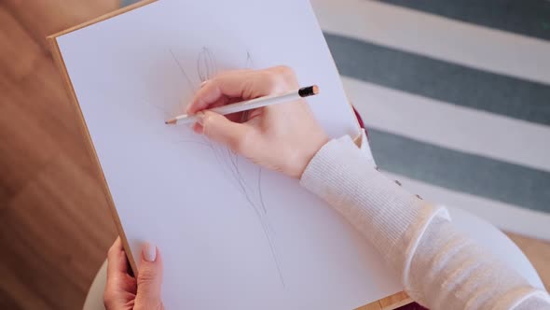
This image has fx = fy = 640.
In this photo, does the pencil at (251,104) lie less than 150 centimetres from the point the shot was taken from?
=> Yes.
Looking at this photo, what's the depth of point (236,49) in cm? Round it. Number only.
=> 75
Tell me how far into the scene point (323,237) sits, measured from the camera. [cm] Round it. Number only.
=> 73
Checking: how far is point (167,110) from my camera right now in cm? Round it. Number only.
=> 74
